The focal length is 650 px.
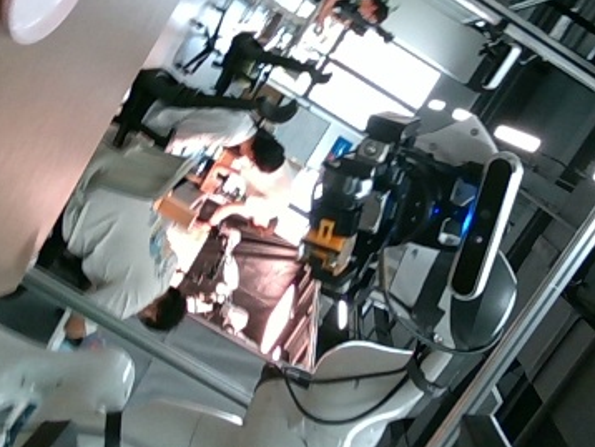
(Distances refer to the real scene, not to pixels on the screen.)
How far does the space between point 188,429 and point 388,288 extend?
42.2 cm

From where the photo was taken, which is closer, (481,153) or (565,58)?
(481,153)

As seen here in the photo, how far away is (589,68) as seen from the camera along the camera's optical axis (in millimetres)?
1414

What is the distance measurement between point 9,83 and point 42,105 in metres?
0.162

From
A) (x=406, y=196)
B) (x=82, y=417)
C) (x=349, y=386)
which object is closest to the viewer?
(x=406, y=196)

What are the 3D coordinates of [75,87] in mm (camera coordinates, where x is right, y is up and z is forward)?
(-425, 263, 1232)

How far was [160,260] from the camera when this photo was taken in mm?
2771

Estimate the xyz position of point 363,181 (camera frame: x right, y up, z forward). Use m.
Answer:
(0.050, 0.032, 0.487)

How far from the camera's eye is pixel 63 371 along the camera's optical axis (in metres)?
0.965

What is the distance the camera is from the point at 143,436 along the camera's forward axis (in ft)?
2.760

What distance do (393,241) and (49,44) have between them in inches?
29.06

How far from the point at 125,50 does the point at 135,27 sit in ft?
0.192

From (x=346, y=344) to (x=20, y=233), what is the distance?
954 mm

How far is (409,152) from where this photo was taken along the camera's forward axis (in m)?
0.516

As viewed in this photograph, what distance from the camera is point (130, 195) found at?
2.471 metres

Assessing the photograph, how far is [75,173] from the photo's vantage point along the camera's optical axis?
1565 millimetres

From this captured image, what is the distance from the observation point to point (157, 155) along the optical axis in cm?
263.4

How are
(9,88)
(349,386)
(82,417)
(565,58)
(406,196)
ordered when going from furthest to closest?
(565,58) → (9,88) → (82,417) → (349,386) → (406,196)

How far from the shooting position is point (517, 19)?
141.1cm

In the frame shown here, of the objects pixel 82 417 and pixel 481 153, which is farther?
pixel 82 417

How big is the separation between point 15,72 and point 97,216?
60.64 inches

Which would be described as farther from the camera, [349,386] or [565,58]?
[565,58]

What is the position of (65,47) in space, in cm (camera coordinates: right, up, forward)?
(-38.9, 29.7, 107.4)
